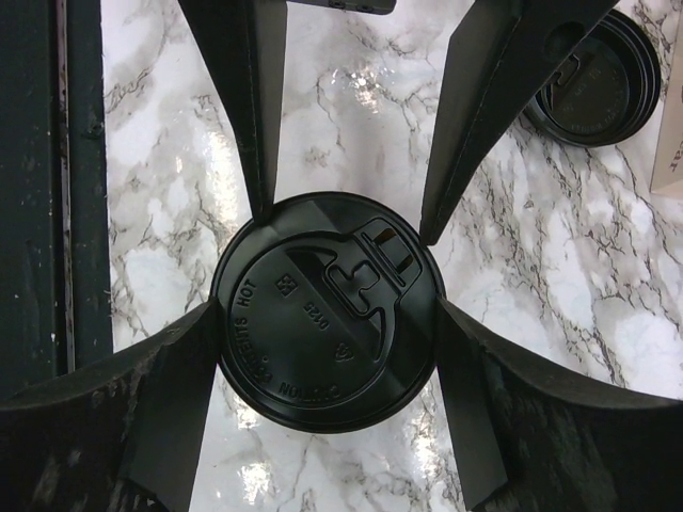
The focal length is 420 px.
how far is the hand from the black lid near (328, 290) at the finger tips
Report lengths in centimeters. Approximately 0.9 centimeters.
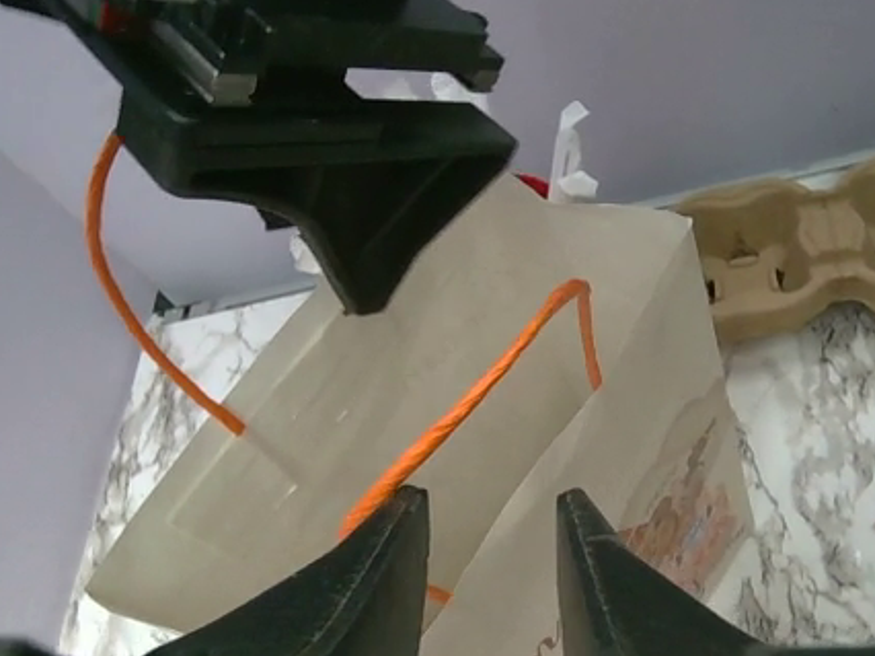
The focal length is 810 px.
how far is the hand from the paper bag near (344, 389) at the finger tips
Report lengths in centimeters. Approximately 18.8 centimeters.
